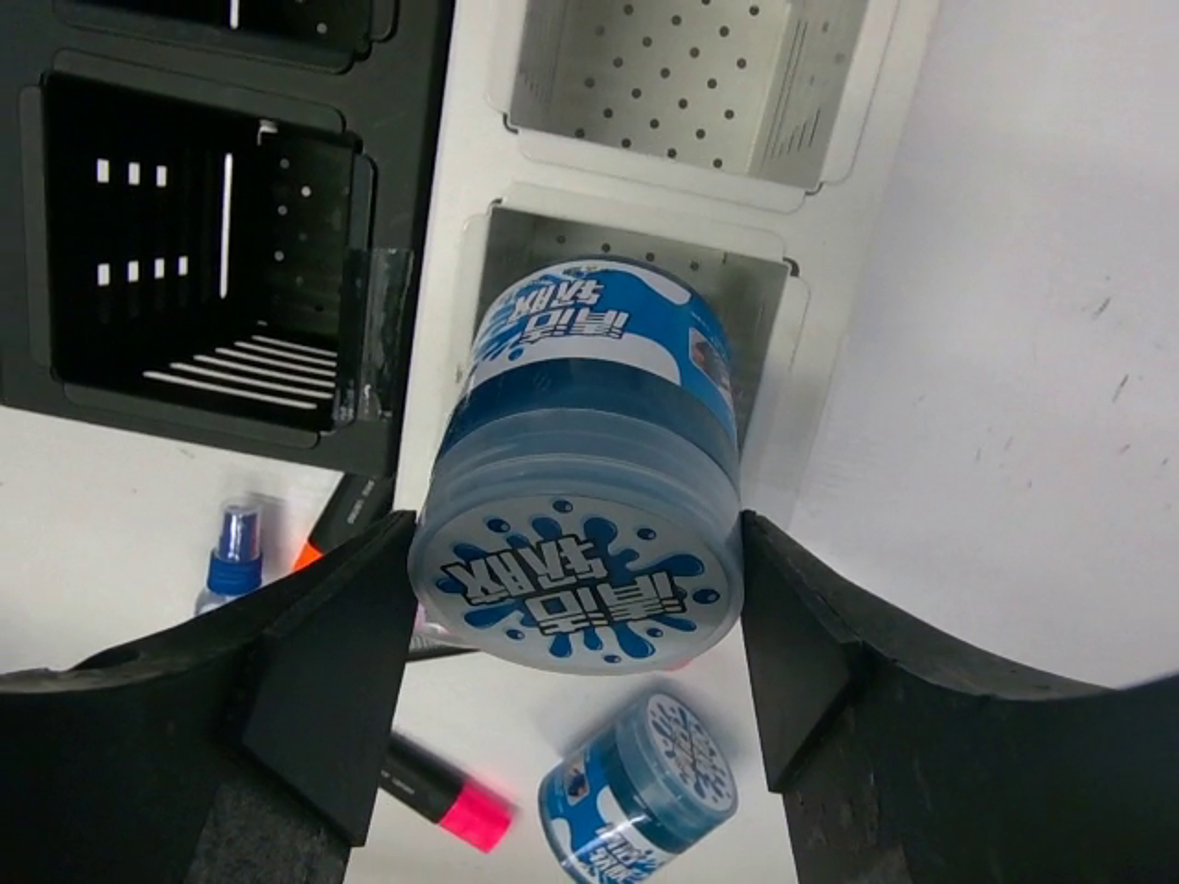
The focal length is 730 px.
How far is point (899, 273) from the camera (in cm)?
30.0
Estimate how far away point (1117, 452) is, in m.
0.320
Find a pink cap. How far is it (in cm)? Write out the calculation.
Pixel: (476, 818)
Edge pixels: (464, 840), (491, 796)
Span in pixels = √((491 - 464)² + (840 - 796)²) = 52 px
Actual span ≈ 2.5 cm
Distance = focal length × actual span / span in pixels = 730 × 2.5 / 52 = 35.1 cm
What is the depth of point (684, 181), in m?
0.171
